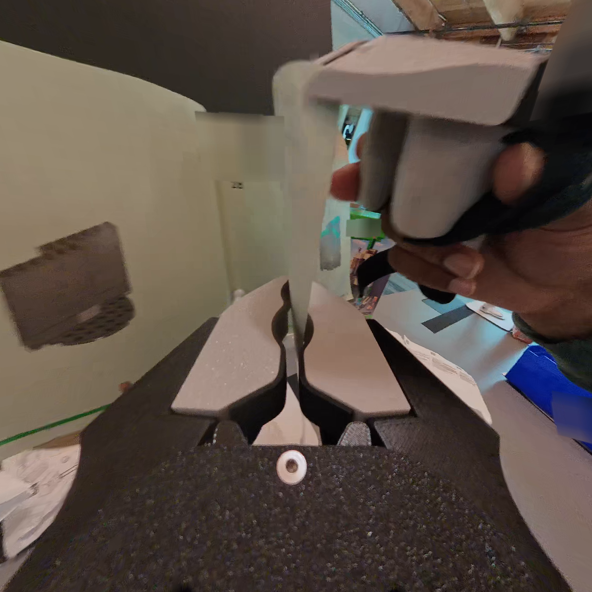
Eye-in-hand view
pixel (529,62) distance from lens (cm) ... 6
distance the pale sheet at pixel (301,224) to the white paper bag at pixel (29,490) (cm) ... 32
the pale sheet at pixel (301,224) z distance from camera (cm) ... 8
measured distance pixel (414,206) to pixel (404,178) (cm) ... 1
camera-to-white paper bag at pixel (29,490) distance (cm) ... 21
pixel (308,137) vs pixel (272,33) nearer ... pixel (308,137)
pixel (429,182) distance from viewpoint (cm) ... 9
